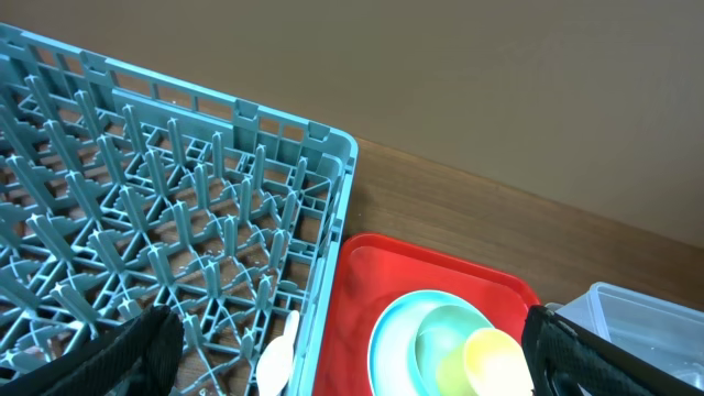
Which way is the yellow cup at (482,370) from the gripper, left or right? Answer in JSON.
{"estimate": "right"}
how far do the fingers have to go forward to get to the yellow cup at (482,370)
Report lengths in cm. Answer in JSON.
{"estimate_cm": 16.5}
